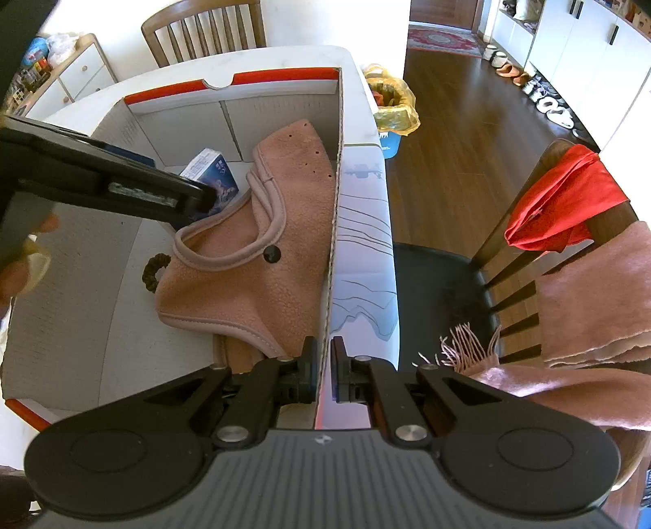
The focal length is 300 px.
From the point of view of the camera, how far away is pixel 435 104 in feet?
4.538

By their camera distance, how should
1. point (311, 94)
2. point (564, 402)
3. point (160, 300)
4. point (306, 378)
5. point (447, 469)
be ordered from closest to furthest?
point (447, 469), point (306, 378), point (160, 300), point (311, 94), point (564, 402)

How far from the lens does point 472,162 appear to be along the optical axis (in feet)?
3.922

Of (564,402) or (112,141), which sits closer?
(112,141)

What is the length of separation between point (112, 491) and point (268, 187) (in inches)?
8.31

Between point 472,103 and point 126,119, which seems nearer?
point 126,119

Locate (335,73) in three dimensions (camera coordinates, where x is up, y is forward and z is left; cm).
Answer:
(14.5, 18.8, -1.0)

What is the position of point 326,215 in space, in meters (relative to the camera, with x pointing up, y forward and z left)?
(0.040, 0.210, -0.003)

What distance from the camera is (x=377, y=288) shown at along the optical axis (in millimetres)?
225

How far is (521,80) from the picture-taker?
147.1cm

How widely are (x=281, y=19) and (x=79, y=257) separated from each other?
110.9cm

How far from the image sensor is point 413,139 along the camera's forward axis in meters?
1.263

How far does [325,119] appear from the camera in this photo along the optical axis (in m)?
0.229

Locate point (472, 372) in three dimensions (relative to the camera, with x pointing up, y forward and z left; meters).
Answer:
(-0.169, 0.449, -0.253)

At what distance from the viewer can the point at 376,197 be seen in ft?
0.855

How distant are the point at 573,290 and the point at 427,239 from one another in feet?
2.552

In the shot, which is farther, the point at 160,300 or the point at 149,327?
the point at 149,327

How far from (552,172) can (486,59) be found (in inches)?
88.51

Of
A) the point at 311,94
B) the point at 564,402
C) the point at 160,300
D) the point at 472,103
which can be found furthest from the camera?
the point at 472,103

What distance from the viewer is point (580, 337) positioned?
0.865ft

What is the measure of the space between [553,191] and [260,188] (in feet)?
1.162

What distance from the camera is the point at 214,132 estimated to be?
0.247 meters

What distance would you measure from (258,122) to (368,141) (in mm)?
116
